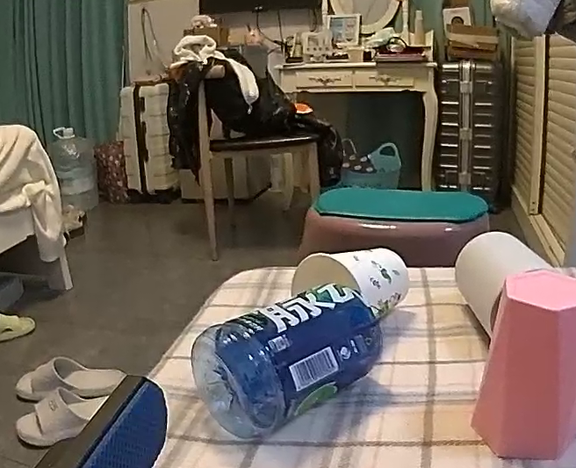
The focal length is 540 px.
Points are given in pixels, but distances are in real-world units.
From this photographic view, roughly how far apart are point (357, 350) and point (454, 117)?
2.217 meters

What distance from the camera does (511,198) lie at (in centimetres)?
247.2

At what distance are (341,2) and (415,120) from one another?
30.20 inches

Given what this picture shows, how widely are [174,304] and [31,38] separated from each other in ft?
8.997

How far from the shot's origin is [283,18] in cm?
281.7

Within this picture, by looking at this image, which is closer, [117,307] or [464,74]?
[117,307]

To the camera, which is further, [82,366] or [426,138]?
[426,138]

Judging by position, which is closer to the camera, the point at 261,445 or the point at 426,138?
the point at 261,445

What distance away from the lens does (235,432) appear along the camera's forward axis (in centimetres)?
30.9

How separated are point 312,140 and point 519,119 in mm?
1064

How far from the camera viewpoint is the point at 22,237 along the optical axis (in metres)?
1.611

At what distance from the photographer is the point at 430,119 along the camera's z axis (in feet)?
7.727

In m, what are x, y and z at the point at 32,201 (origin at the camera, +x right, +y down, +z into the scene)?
(-0.837, -0.101, 1.615)

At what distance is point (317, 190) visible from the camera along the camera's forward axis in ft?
6.416

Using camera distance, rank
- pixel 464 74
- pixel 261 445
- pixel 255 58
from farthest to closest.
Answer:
pixel 255 58 → pixel 464 74 → pixel 261 445

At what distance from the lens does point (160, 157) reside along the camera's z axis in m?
2.860

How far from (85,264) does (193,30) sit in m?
1.385

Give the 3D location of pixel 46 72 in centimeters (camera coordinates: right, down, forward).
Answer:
(-173.3, -110.1, 342.2)

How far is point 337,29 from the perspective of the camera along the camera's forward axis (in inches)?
104.39

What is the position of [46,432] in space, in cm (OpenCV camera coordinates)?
(-54.6, 42.6, 105.2)

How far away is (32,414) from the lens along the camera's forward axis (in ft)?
3.648

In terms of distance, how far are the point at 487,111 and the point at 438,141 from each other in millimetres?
271

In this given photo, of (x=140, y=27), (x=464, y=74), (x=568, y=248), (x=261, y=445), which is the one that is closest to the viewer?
(x=261, y=445)
